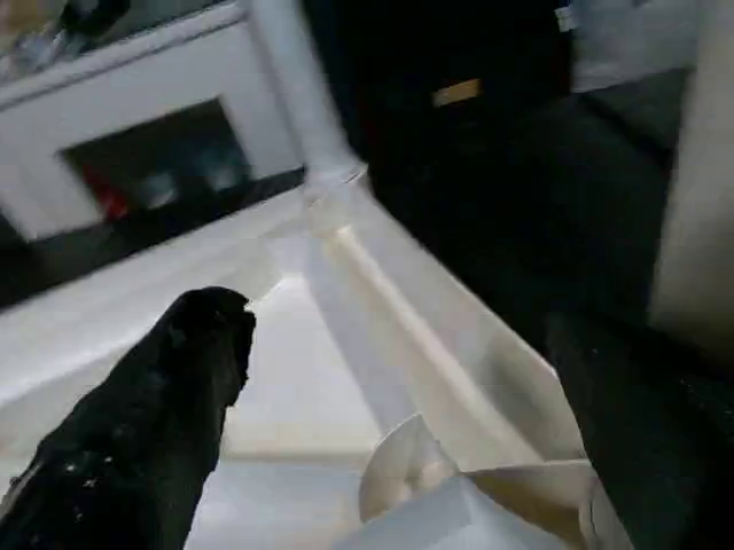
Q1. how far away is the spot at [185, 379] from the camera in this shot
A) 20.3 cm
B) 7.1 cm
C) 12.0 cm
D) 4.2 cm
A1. B

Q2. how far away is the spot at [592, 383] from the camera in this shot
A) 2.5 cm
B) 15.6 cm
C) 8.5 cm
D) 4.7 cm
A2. C

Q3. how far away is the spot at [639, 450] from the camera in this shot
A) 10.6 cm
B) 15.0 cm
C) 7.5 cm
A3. C

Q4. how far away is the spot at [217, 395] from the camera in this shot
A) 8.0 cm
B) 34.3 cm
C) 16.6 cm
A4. A

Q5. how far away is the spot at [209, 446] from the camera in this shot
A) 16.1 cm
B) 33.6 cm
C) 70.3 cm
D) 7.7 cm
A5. D

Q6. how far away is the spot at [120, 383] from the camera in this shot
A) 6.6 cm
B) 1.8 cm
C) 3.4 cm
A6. A

